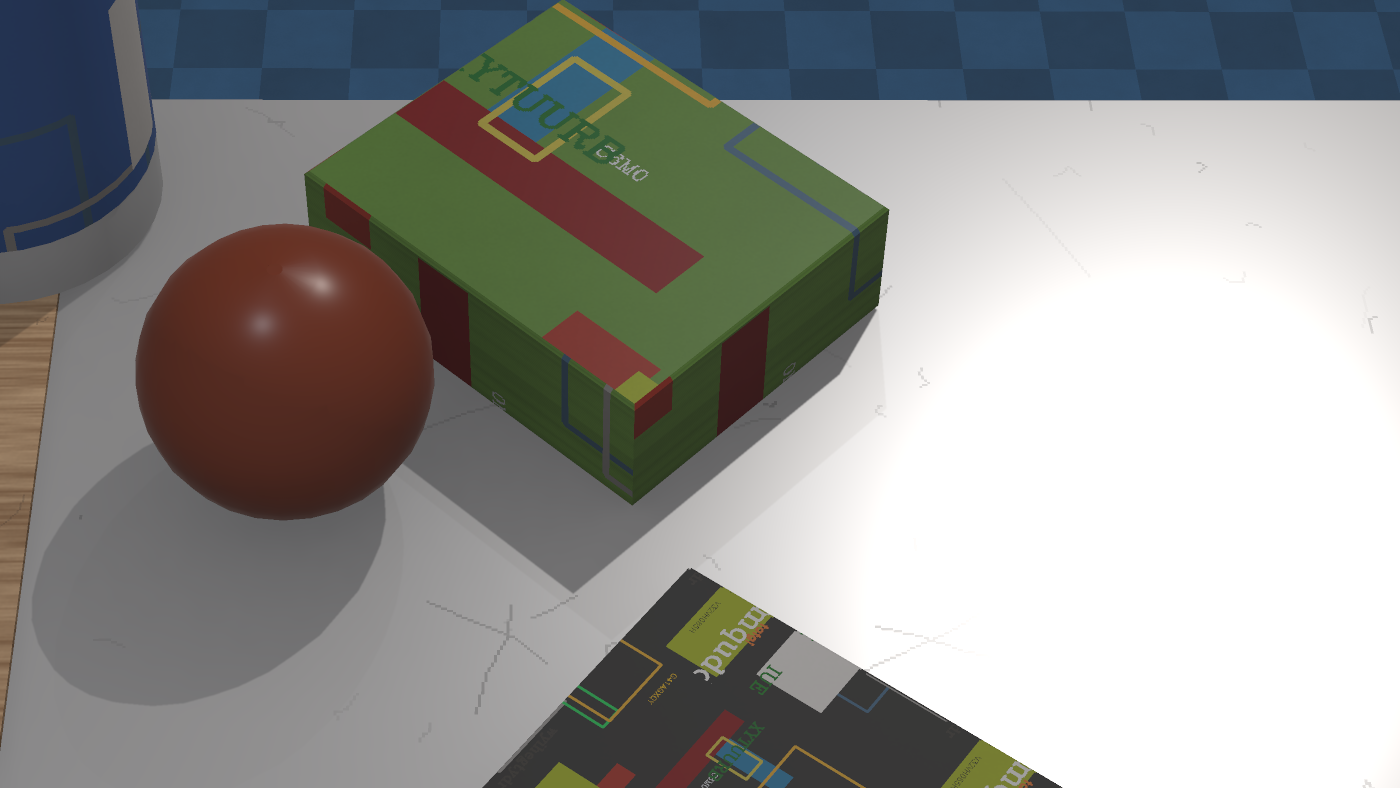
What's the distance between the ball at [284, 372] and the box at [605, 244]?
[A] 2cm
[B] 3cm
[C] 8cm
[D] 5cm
[C]
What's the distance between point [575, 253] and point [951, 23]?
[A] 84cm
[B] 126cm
[B]
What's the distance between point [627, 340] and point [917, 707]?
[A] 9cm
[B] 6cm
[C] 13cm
[A]
